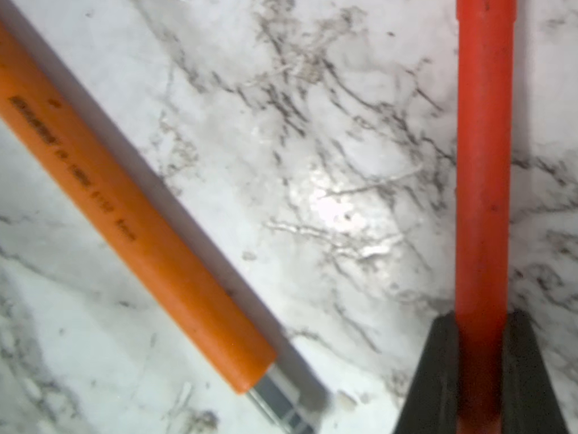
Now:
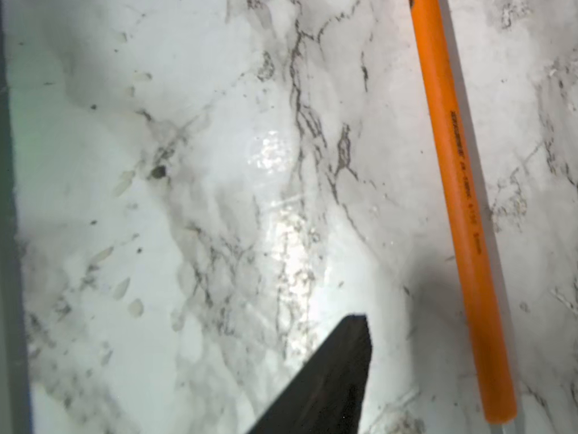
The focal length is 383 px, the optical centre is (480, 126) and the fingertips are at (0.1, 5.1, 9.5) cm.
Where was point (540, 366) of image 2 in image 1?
[295, 303]
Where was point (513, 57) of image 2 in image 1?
out of view
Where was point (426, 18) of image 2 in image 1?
out of view
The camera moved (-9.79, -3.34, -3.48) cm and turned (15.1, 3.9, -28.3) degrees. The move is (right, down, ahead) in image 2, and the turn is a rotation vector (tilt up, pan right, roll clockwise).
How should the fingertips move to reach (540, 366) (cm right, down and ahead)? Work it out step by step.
Same point in image 1: (295, 303)
Lens distortion: small
With the camera's turn undone = (295, 303) rotated by (-15.1, -3.9, 28.3) degrees = (131, 306)
Shift in x = 131 - 540 = -409 px
Pixels from centre = 131 - 480 = -349 px
Depth = (focal length * move right - pixels from centre * move ahead) / shift = (383 * (-9.79) - (-349) * (-3.48)) / (-409) = (-3749.57 - 1214.52) / (-409) = -4964.09 / (-409) = 12.1 cm
Right of the camera ≈ 1.9 cm
Down from the camera ≈ 7.1 cm
From the fingertips = (right, down, depth) - fingertips = (1.9, 7.1, 12.1) - (0.1, 5.1, 9.5) = (1.8, 2.0, 2.6) cm
Between the fingers? no
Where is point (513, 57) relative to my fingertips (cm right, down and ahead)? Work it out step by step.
Same point in image 1: out of view, so can't triangulate
Depth by eye ≈ 13.9 cm
Right of the camera ≈ 1.2 cm
Down from the camera ≈ -2.3 cm
From the fingertips = (right, down, depth) - fingertips = (1.2, -2.3, 13.9) - (0.1, 5.1, 9.5) = (1.1, -7.4, 4.4) cm
Between the fingers? no
